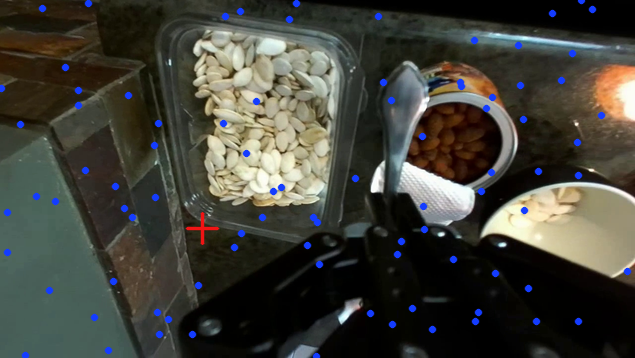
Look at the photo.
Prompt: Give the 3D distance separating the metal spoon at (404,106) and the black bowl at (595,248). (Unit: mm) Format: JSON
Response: {"estimate_mm": 252}

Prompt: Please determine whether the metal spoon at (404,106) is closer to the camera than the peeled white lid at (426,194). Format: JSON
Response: {"estimate": true}

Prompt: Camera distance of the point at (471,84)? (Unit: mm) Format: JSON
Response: {"estimate_mm": 240}

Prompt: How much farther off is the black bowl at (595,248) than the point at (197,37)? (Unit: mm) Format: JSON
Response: {"estimate_mm": 41}

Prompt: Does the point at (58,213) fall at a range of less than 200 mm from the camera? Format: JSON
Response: {"estimate": false}

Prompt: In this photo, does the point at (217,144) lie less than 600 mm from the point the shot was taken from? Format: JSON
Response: {"estimate": true}

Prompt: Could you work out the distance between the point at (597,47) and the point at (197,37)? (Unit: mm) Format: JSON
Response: {"estimate_mm": 282}

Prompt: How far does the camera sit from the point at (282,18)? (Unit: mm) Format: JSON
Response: {"estimate_mm": 288}

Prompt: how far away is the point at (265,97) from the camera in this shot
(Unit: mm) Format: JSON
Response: {"estimate_mm": 288}

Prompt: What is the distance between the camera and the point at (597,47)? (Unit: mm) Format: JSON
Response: {"estimate_mm": 258}

